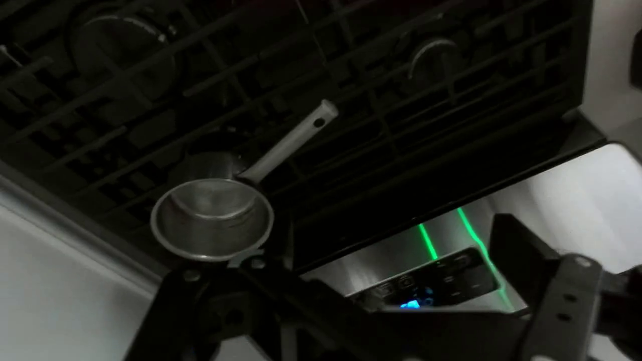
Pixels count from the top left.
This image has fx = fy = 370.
Q1. What's the range from the camera to the point at (222,32)?
A1. about 0.416 m

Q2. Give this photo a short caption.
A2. Small metal saucepan on a gas stove

Q3. Which lies at the greater depth: the point at (266,200) or the point at (508,275)?
A3. the point at (266,200)

Q4. Depth estimate for the pot at (213,235), please.
A4. about 0.558 m

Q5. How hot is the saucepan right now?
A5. I can't tell the saucepan's temperature from a photo.

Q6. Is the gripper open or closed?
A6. Open

Q7. Kindly provide the distance between the point at (222,32) and the pot at (213,235).
A7. about 0.293 m

